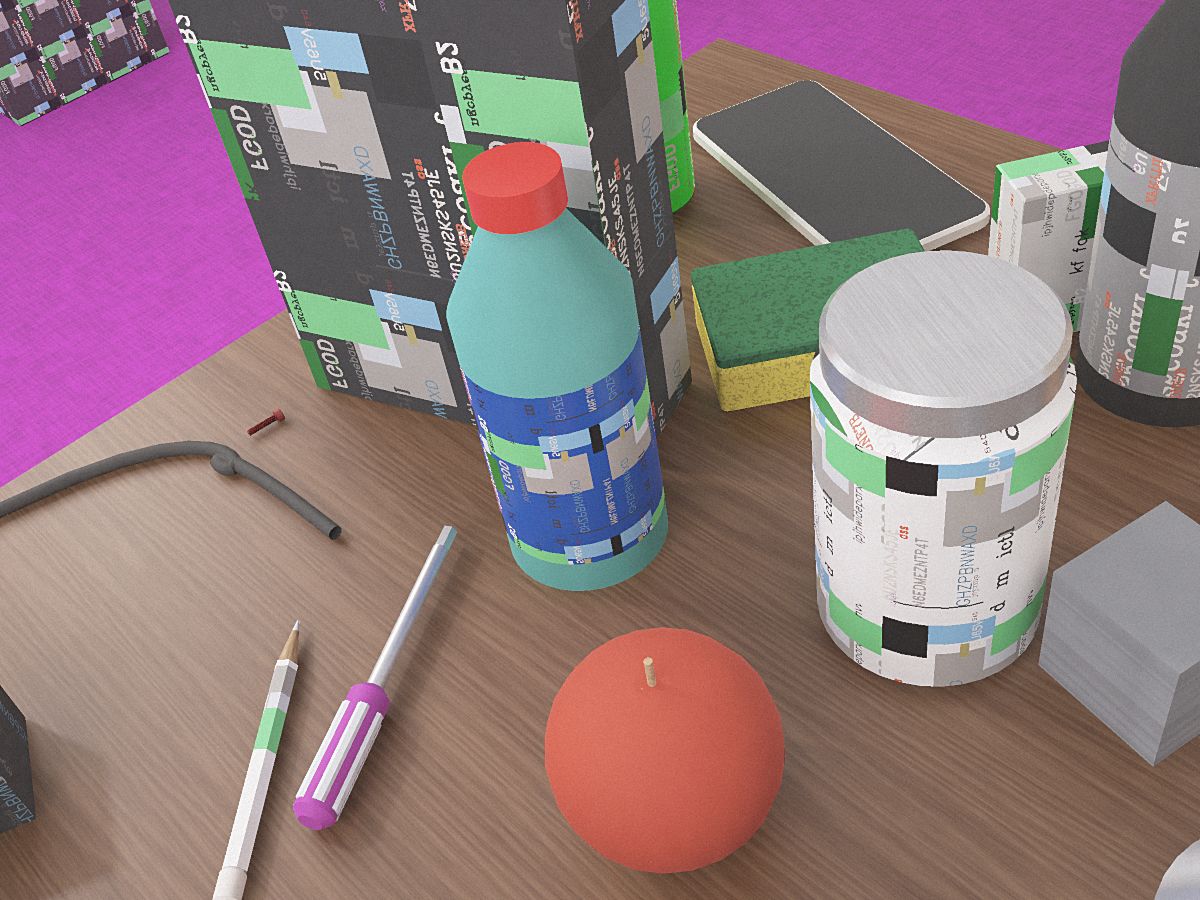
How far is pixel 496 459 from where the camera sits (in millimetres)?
441

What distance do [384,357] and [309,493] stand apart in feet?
0.212

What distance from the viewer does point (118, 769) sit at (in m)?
0.445

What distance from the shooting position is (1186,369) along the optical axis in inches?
18.57

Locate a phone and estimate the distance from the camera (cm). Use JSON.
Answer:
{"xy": [836, 169], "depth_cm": 63.4}

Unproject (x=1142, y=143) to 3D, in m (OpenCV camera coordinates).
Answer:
(0.179, -0.101, 0.426)

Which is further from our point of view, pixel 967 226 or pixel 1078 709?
pixel 967 226

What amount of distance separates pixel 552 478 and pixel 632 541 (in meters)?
0.048

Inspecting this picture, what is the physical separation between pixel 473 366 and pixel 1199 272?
0.821 feet

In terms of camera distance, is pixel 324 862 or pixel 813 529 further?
pixel 813 529

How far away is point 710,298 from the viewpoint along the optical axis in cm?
53.9

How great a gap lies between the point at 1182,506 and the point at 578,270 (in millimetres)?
239

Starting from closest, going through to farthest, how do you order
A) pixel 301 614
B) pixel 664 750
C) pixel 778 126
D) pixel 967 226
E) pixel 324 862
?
pixel 664 750 < pixel 324 862 < pixel 301 614 < pixel 967 226 < pixel 778 126

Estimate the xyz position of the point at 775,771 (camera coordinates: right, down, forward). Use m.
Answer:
(0.050, 0.091, 0.366)

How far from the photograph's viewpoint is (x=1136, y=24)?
6.539 feet

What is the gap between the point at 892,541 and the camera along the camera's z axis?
0.375 metres

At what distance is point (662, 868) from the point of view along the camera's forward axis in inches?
14.32

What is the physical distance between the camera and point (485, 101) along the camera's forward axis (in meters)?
0.422
